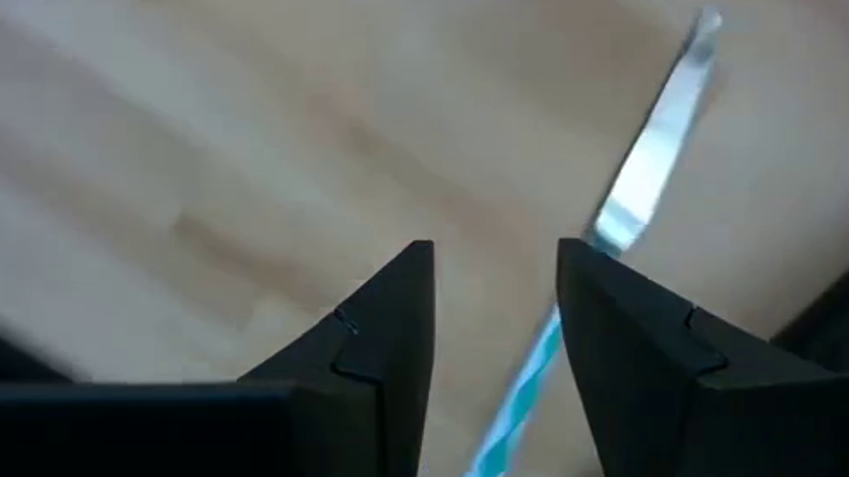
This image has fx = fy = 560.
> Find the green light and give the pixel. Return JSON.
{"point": null}
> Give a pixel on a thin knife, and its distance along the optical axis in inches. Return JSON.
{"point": [645, 177], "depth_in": 7.9}
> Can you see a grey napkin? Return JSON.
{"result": false}
